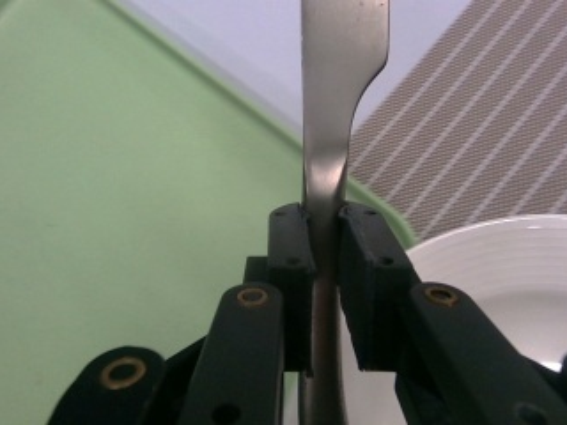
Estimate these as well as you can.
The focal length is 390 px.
distance from camera to the striped mat at 530,114 = 19.6 cm
the tray at 71,204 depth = 24.9 cm
depth reading for the spot at 337,85 = 9.4 cm
